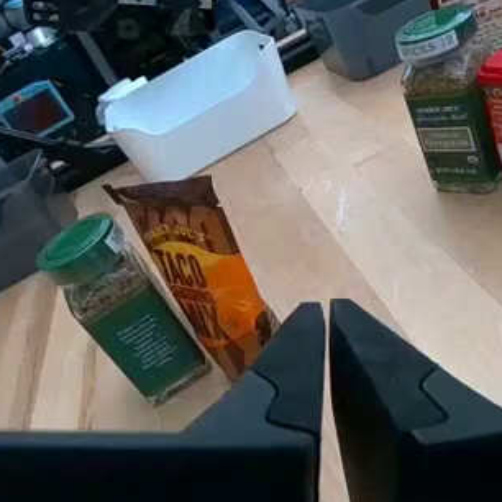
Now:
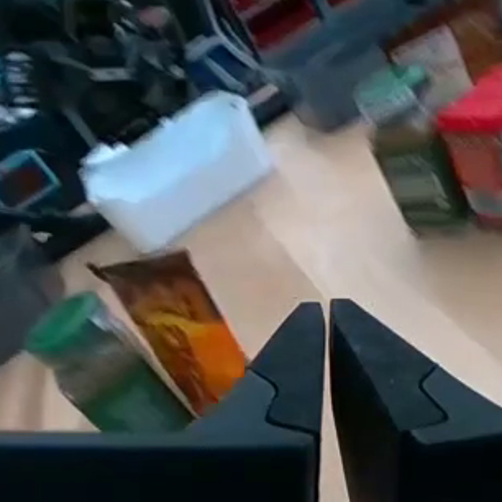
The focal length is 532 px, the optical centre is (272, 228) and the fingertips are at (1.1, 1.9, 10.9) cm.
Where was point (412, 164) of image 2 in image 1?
[446, 115]
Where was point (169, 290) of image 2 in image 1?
[187, 217]
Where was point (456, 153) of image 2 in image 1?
[495, 106]
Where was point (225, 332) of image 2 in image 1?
[241, 264]
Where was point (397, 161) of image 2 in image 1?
[431, 111]
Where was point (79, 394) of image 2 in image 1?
[88, 314]
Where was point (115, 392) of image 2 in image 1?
[123, 317]
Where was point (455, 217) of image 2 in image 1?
[483, 173]
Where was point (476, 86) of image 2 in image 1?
out of view
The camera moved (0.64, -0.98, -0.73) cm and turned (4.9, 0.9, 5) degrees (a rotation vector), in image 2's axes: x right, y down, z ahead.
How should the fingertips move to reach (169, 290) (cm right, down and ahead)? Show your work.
Same point in image 1: (187, 217)
Lens distortion: small
Corrected for the turn = (187, 217) rotated by (-4.9, -0.9, -5) degrees = (180, 270)
Shift in y = 270 - 290 = -20 px
Pixels from centre = 270 - 228 = 42 px
Depth = (focal length · move down - pixels from centre · move ahead) / shift = (532 · (-0.98) - 42 · (-0.73)) / (-20) = (-521.36 - (-30.66)) / (-20) = -490.7 / (-20) = 24.5 cm
Right of the camera = (x - centre x) · depth / focal length = (169 - 272) · 24.5 / 532 = -4.7 cm
Down from the camera = (y - centre y) · depth / focal length = (290 - 228) · 24.5 / 532 = 2.9 cm
Offset = (right, down, depth) - fingertips = (-4.7, 2.9, 24.5) - (1.1, 1.9, 10.9) = (-5.8, 1.0, 13.6) cm
Between the fingers? no
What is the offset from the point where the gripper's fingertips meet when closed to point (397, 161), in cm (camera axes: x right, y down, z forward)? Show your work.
Same point in image 1: (431, 111)
Lens distortion: small, but there's too little parallax to triangulate reliably
Estimated depth ≈ 33.0 cm
Right of the camera = (x - centre x) · depth / focal length = (397 - 272) · 33.0 / 532 = 7.8 cm
Down from the camera = (y - centre y) · depth / focal length = (161 - 228) · 33.0 / 532 = -4.2 cm
Offset = (right, down, depth) - fingertips = (7.8, -4.2, 33.0) - (1.1, 1.9, 10.9) = (6.7, -6.1, 22.1) cm
Between the fingers? no
